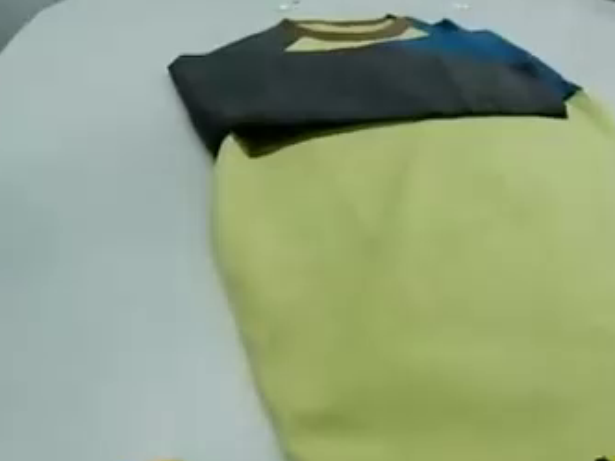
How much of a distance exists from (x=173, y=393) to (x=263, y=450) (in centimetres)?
4.1

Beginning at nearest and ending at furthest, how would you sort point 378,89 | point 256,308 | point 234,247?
point 256,308 → point 234,247 → point 378,89

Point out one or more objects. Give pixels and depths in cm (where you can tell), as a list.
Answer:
- yellow shirt (439, 348): 14.2 cm
- white table (34, 293)

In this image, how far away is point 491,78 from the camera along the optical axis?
294 mm

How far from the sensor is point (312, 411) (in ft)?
0.421

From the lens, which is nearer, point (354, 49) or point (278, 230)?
point (278, 230)

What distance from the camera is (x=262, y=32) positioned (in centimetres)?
35.3

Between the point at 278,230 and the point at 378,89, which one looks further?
the point at 378,89

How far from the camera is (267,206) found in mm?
194

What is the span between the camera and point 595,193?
20.8cm

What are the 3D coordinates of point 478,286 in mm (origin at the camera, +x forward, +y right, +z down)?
(161, 76, 24)

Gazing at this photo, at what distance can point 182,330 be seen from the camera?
15.2cm

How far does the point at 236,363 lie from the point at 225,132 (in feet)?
0.444

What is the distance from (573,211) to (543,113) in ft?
0.393

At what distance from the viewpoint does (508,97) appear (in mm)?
276

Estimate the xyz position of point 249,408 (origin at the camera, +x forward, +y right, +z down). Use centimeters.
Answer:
(13.0, -2.3, 6.2)

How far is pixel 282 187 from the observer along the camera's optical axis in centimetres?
20.2

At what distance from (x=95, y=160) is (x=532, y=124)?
31.1 cm
